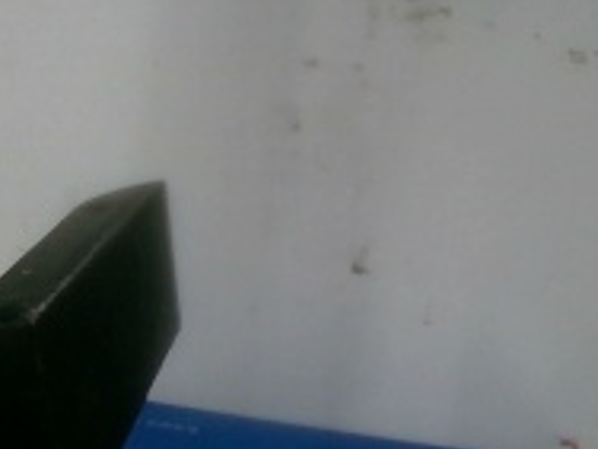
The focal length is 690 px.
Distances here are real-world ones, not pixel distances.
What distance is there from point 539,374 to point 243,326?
0.15m

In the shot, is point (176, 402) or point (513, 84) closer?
point (513, 84)

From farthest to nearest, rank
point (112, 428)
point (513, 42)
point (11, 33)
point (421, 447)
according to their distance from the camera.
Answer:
point (11, 33), point (421, 447), point (513, 42), point (112, 428)

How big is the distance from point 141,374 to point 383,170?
0.824 ft

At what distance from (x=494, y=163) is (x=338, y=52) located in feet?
0.30

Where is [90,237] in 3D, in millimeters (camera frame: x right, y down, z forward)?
(-25, 1, 85)

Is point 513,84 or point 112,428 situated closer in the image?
point 112,428

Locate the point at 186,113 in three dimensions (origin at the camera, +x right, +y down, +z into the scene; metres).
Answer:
(-0.056, -0.056, 0.351)

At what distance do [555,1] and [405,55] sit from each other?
0.239 ft

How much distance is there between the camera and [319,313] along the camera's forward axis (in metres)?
0.35

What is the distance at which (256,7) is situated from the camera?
0.34 metres

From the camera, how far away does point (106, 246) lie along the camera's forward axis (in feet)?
0.27

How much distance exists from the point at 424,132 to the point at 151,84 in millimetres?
140

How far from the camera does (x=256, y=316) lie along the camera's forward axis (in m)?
0.35

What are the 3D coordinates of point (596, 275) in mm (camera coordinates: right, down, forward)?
(141, 24, 316)

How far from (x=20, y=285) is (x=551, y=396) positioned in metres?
0.30

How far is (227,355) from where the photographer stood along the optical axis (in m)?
0.36

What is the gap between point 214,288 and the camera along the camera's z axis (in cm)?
35.9

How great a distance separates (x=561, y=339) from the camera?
0.32 m

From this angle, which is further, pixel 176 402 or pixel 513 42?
pixel 176 402

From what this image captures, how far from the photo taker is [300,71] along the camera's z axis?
1.099 feet

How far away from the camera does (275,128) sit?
0.34 metres

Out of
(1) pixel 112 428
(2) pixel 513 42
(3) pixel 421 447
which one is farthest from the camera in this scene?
(3) pixel 421 447
